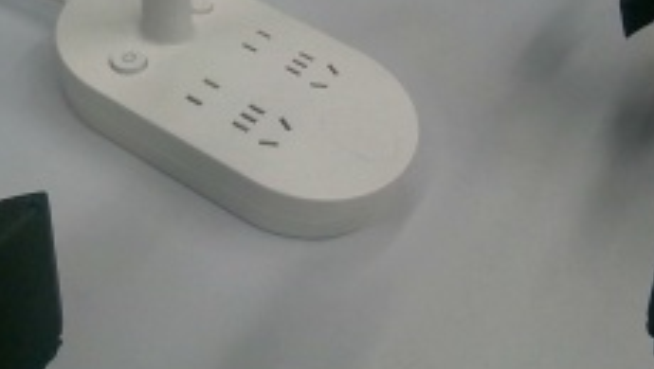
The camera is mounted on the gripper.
[INFO] the small round button located at 126,63 camera depth (centimeters): 26.4
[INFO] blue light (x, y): not in view
[INFO] depth to pixel 120,279 (centimeters): 24.2
